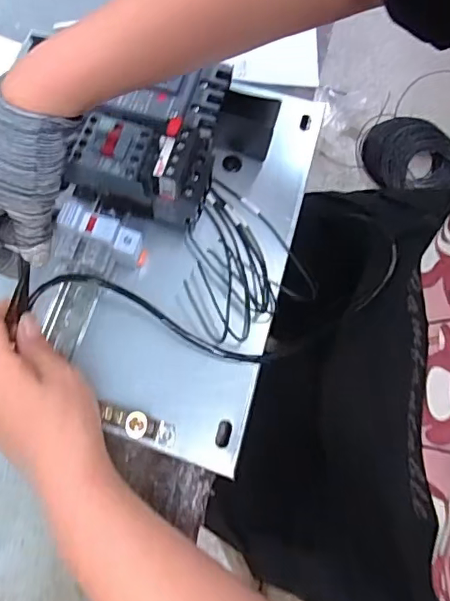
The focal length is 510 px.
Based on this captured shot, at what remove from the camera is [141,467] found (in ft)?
1.330

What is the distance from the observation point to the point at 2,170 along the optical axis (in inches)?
11.02

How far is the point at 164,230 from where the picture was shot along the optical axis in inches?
17.04

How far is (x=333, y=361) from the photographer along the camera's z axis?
0.449 meters

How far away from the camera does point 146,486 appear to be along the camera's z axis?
0.402 m

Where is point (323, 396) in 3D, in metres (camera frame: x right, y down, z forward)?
(0.078, 0.072, 0.459)

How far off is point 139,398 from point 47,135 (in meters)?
0.211

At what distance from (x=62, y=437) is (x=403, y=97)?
3.627 ft

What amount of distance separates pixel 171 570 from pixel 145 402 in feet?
0.426

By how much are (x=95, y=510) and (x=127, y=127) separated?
24.7cm

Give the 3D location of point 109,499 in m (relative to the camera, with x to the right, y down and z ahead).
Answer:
(-0.067, 0.105, 0.307)

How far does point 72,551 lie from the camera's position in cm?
30.7

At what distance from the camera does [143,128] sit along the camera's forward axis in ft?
1.190

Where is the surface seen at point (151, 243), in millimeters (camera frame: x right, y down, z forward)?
(-66, -53, 436)

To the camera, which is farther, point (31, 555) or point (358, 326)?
point (358, 326)

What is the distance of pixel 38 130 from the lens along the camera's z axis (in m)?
0.269

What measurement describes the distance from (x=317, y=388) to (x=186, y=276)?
0.479ft

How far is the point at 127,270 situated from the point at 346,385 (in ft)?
0.647

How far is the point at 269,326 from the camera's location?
0.421 m
